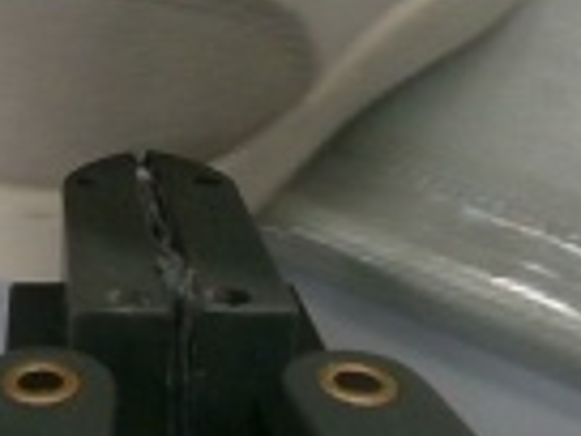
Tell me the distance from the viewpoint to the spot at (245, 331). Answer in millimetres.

The depth is 77 millimetres.

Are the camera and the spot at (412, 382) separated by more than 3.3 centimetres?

yep

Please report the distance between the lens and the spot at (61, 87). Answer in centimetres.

9.6 centimetres.

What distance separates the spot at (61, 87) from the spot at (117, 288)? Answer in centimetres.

approx 2.8 centimetres

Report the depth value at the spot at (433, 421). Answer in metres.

Roughly 0.071 metres from the viewpoint.

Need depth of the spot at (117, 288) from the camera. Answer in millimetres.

I'd estimate 79 millimetres.

